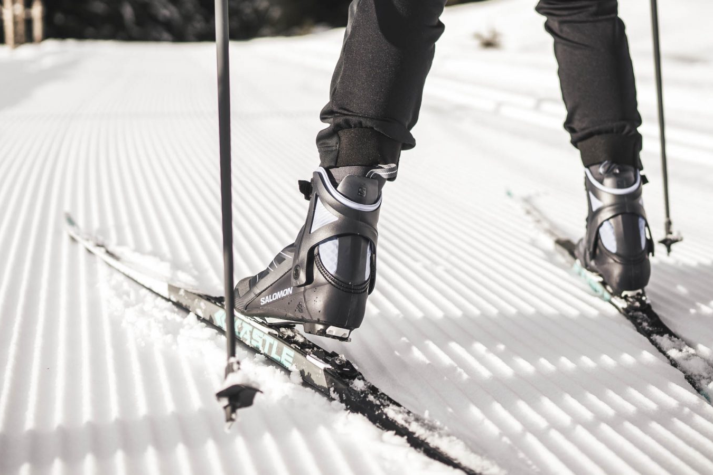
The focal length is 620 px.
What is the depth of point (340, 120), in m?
0.738
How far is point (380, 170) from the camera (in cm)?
74.6
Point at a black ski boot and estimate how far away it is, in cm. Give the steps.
Position in the image: (324, 256)
Opposite edges: (288, 321), (385, 165)
Apparent size = √((385 − 288)² + (321 − 165)²) = 184 px
True size ≈ 22.1 cm
Distance = focal length × true size / apparent size = 620 × 22.1 / 184 = 74.5 cm
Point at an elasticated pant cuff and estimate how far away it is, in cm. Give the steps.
Position in the image: (366, 148)
Opposite edges: (337, 147), (399, 150)
Apparent size = √((399 − 337)² + (150 − 147)²) = 62 px
True size ≈ 7.4 cm
Distance = focal length × true size / apparent size = 620 × 7.4 / 62 = 74.0 cm
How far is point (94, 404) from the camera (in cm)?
75.6
